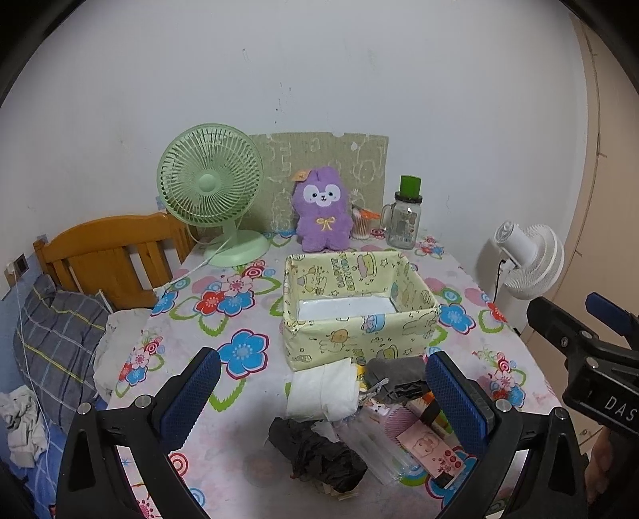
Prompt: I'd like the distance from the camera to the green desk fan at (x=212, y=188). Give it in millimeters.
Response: approximately 398 millimeters

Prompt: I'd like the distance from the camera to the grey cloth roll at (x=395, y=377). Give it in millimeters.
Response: approximately 242 millimeters

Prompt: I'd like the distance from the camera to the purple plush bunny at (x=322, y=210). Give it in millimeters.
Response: approximately 564 millimeters

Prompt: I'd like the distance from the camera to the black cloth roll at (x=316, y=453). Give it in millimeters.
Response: approximately 190 millimeters

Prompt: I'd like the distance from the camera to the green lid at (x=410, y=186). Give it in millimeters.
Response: approximately 533 millimeters

